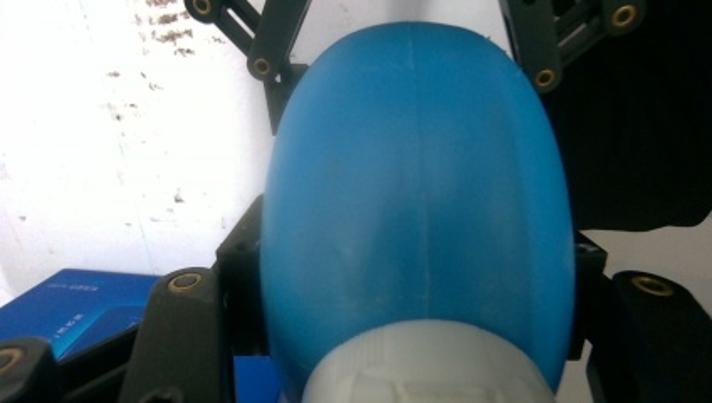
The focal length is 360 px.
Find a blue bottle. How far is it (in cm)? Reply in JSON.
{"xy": [420, 192], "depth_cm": 6.4}
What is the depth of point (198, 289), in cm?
7.1
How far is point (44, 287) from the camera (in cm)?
31.0
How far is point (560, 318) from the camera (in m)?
0.066
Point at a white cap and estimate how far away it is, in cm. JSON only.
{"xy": [429, 371], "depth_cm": 5.1}
